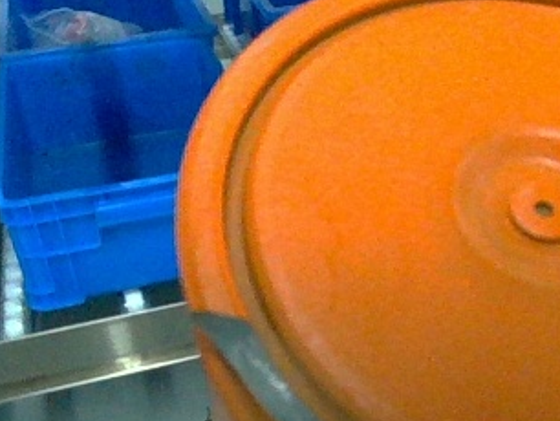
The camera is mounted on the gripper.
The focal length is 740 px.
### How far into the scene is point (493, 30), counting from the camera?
The depth is 0.067 m.

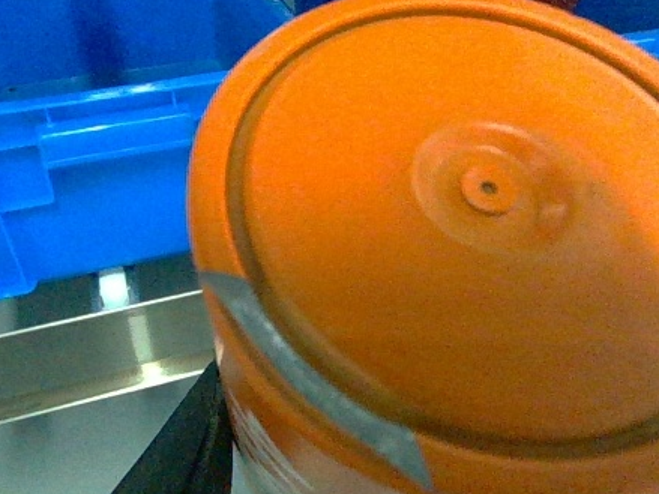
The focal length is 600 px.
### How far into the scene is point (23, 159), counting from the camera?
The depth is 0.388 m.

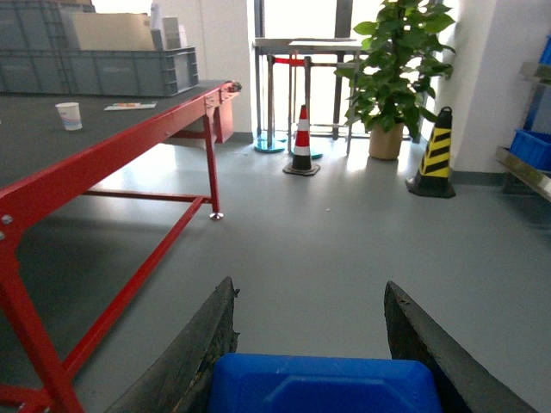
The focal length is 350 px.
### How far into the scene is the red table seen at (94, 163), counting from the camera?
The depth is 1.001 m.

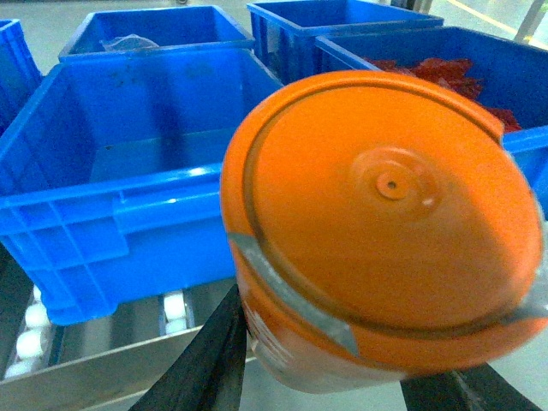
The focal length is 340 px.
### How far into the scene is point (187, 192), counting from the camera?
The depth is 0.290 m.

